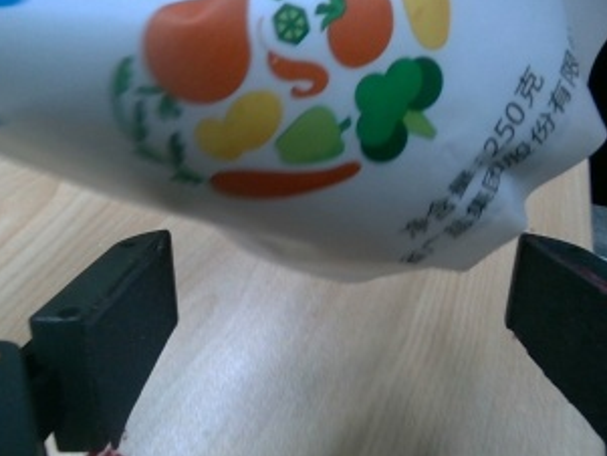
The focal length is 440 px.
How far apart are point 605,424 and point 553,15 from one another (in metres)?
0.07

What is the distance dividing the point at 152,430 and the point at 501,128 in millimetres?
123

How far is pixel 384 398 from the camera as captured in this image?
0.14 meters

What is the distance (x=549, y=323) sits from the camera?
0.274 ft

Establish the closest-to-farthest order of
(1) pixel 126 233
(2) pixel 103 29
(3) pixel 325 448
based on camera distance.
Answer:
(2) pixel 103 29, (3) pixel 325 448, (1) pixel 126 233

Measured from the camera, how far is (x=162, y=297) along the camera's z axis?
0.09 meters

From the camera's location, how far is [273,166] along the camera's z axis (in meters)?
0.06

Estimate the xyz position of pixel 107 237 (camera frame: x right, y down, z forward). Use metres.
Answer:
(-0.089, 0.004, 0.197)

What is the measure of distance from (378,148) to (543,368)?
0.187 feet

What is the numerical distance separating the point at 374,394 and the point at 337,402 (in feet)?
0.04

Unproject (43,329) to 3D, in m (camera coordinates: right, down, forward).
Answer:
(-0.038, 0.015, 0.063)

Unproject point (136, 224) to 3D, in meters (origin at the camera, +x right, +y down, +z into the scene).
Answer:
(-0.078, -0.001, 0.202)

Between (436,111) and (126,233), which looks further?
(126,233)

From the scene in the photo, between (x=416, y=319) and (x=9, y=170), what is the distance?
0.751 ft

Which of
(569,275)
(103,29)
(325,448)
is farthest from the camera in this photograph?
(325,448)

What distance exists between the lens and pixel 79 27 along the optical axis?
50mm

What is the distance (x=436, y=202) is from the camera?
7.5cm

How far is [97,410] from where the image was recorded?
0.07 meters

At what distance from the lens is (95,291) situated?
0.07 metres

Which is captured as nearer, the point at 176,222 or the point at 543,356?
the point at 543,356

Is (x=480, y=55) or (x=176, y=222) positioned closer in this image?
(x=480, y=55)

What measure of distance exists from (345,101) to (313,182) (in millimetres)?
13

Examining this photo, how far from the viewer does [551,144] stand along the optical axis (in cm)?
7.9
